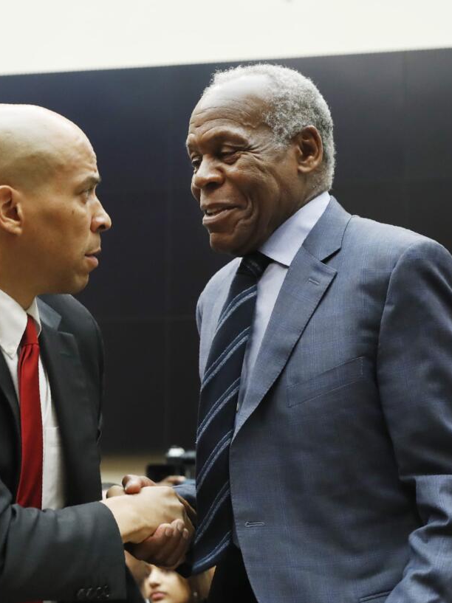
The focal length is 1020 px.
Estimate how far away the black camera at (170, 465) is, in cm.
549.6
